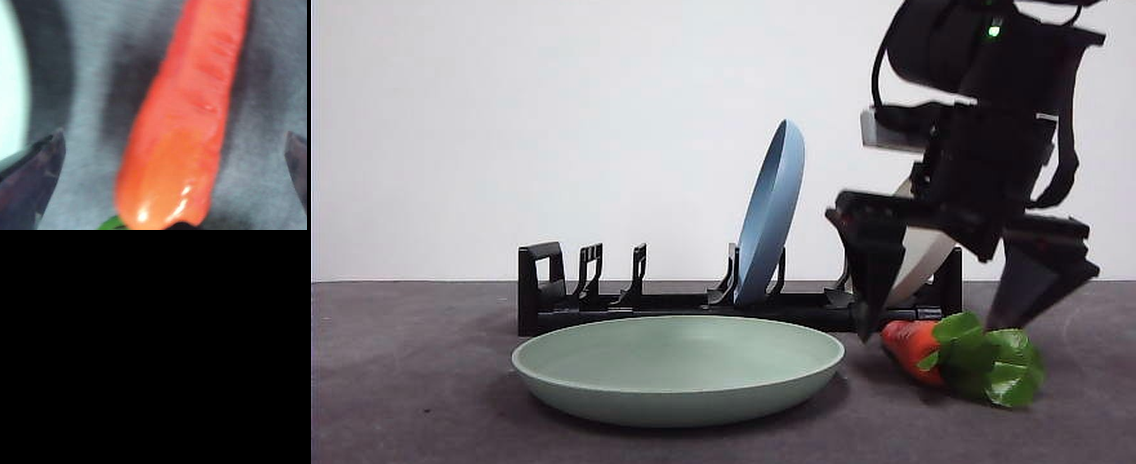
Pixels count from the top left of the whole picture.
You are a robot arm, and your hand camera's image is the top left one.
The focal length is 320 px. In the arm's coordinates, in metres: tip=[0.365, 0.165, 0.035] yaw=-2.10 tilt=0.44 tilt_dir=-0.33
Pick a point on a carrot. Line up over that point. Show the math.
Carrot: at (188, 109)
Where the gripper would land: (176, 140)
Gap right in the image ≈ 0.006 m
Gap up in the image ≈ 0.013 m
Image right, in the arm's axes = (cos(yaw), sin(yaw)) = (cos(-2.10), sin(-2.10)) = (-0.505, -0.863)
Image up, in the arm's axes = (-sin(yaw), cos(yaw)) = (0.863, -0.505)
Move = gap right × image right + gap up × image up = 0.006 × (-0.505, -0.863) + 0.013 × (0.863, -0.505) = (0.008, -0.012) m
Goal = tip + move = (0.365, 0.165) + (0.008, -0.012) = (0.373, 0.153) m
Distance to move = √(0.008² + (-0.012)²) = 0.014 m
Lined up before the move (within 0.02 m)? 0.014 < 0.02, so yes
